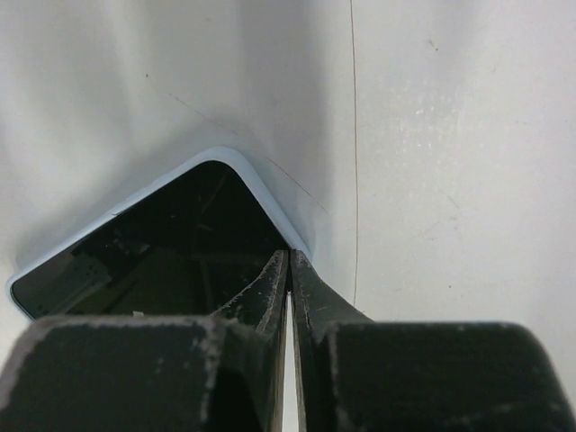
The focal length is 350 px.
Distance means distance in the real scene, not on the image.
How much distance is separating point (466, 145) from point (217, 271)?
4.67 inches

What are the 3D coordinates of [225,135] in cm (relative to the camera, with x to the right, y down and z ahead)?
(-2.7, -3.3, 14.7)

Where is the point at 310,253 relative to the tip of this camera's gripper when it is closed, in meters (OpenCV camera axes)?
(0.010, 0.001, 0.014)

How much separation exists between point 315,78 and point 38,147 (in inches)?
5.05

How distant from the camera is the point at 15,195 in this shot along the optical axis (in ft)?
0.563

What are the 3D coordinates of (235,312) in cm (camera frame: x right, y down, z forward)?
(-1.3, 2.3, 8.2)

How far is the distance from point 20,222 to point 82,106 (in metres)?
0.075

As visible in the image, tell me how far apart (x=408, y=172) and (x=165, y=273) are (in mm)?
119

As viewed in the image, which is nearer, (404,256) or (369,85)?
(369,85)

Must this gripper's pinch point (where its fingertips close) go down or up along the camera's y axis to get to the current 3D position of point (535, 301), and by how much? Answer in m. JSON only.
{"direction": "down", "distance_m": 0.025}

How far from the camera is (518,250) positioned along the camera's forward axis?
154 millimetres

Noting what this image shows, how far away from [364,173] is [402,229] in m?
0.032

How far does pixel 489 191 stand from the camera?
5.68 inches

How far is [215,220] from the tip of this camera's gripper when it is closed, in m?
0.034

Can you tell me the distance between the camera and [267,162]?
0.150 metres

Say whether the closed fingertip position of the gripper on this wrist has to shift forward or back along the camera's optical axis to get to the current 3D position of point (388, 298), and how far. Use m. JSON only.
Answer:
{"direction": "forward", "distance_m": 0.024}

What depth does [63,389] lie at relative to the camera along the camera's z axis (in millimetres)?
31

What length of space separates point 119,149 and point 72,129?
2.2 cm

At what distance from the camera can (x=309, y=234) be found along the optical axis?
16.2cm

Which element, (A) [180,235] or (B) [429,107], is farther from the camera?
(A) [180,235]

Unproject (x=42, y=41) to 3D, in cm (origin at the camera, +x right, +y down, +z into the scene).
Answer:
(-9.8, -6.8, 14.1)

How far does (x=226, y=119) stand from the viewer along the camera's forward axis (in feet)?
0.473

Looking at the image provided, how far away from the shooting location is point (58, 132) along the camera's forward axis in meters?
0.156

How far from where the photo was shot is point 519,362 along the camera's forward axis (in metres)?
0.032
